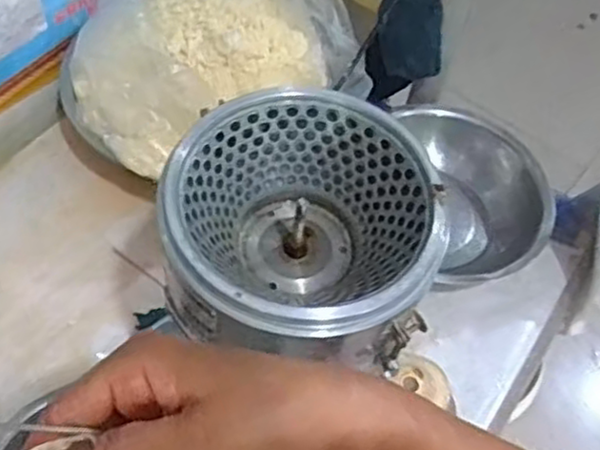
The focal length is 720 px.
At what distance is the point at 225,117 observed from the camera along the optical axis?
63.5 cm

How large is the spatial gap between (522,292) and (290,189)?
0.502 metres

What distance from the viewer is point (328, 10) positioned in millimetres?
1057

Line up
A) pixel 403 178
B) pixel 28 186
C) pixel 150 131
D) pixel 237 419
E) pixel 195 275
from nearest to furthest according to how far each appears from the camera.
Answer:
1. pixel 237 419
2. pixel 195 275
3. pixel 403 178
4. pixel 150 131
5. pixel 28 186

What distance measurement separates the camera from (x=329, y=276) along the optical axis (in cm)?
68.0

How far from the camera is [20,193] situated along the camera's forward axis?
107.5cm

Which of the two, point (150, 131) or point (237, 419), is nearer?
point (237, 419)

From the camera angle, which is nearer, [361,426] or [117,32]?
[361,426]

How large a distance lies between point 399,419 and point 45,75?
967 mm

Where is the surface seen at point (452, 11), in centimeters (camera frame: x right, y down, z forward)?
(22.4, -31.3, 104.6)

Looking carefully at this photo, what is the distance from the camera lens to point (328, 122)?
663 mm

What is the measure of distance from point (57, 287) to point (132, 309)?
115 mm

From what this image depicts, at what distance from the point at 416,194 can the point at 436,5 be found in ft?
1.726

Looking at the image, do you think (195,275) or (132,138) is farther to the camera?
(132,138)

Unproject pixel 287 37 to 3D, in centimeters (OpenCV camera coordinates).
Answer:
(-1.9, -27.9, 104.7)

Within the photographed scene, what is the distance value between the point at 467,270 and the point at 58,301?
0.567 meters

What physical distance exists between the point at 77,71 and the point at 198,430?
2.720 ft

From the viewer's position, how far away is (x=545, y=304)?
1.069 meters

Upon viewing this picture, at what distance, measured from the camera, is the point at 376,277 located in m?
0.604

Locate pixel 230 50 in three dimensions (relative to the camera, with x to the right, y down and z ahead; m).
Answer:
(-0.098, -0.247, 0.993)

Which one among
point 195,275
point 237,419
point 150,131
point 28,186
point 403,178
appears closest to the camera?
point 237,419

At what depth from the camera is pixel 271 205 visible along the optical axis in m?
0.691

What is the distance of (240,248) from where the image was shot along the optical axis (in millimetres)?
663
